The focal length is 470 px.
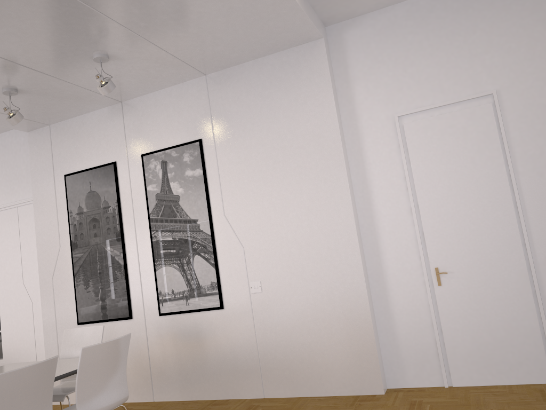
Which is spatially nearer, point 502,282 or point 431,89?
point 502,282

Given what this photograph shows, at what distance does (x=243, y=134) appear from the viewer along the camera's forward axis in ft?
15.8

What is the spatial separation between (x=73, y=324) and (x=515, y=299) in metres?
4.66

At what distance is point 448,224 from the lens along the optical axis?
416cm

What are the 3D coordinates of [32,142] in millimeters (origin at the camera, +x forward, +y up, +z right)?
(5947, 664, -3029)

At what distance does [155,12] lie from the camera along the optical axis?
12.1 feet

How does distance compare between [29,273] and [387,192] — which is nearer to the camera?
[387,192]

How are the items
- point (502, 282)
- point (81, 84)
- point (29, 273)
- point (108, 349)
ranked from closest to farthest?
point (108, 349) → point (502, 282) → point (81, 84) → point (29, 273)

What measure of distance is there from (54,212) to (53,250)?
1.52 ft

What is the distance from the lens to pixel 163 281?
504cm

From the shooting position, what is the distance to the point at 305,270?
4.48 meters

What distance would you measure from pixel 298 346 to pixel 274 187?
1.53 m

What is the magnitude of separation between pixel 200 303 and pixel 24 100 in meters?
2.84

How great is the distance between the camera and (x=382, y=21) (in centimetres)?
452

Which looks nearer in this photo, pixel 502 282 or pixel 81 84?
pixel 502 282

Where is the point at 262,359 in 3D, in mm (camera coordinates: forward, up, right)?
(4582, -1592, -106)

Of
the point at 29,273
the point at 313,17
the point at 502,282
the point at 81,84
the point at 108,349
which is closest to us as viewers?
the point at 108,349

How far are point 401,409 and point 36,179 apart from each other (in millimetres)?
4878

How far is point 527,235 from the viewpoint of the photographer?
3912 mm

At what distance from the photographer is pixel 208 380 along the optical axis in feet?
15.7

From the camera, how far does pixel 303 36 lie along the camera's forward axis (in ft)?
14.7

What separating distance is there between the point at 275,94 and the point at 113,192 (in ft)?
7.17

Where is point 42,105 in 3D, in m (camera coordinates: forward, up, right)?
(5.20, 0.99, -2.54)
